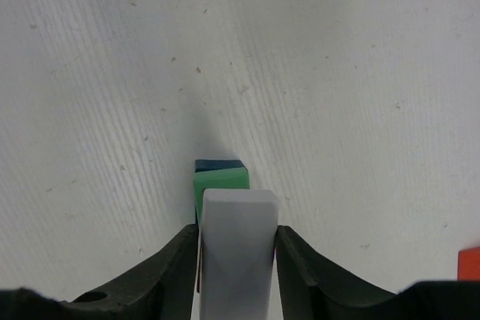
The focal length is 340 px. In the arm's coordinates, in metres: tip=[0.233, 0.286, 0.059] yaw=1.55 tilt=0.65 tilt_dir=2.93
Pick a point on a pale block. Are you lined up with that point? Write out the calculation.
Pale block: pixel (236, 257)
Spot straight below the gripper: (238, 225)
Gap right in the picture ~ -0.003 m
Gap up in the picture ~ -0.008 m
Picture right, in the arm's axes = (cos(yaw), sin(yaw)) = (cos(1.55), sin(1.55)) = (0.021, 1.000)
Picture up, in the arm's axes = (-sin(yaw), cos(yaw)) = (-1.000, 0.021)
Move = gap right * picture right + gap up * picture up = -0.003 * (0.021, 1.000) + (-0.008) * (-1.000, 0.021) = (0.008, -0.003) m
New position = tip + move = (0.233, 0.286) + (0.008, -0.003) = (0.241, 0.283) m
Length of the move = sqrt(0.008**2 + (-0.003)**2) = 0.009 m
Lined up (within 0.02 m)? 0.009 < 0.02, so yes
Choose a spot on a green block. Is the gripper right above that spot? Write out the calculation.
Green block: pixel (222, 180)
Spot straight below the gripper: (238, 225)
Gap right in the picture ~ -0.003 m
Gap up in the picture ~ 0.013 m
Picture right, in the arm's axes = (cos(yaw), sin(yaw)) = (cos(1.55), sin(1.55)) = (0.021, 1.000)
Picture up, in the arm's axes = (-sin(yaw), cos(yaw)) = (-1.000, 0.021)
Move = gap right * picture right + gap up * picture up = -0.003 * (0.021, 1.000) + 0.013 * (-1.000, 0.021) = (-0.013, -0.003) m
New position = tip + move = (0.233, 0.286) + (-0.013, -0.003) = (0.220, 0.283) m
Length of the move = sqrt((-0.013)**2 + (-0.003)**2) = 0.013 m
Lined up (within 0.02 m)? 0.013 < 0.02, so yes
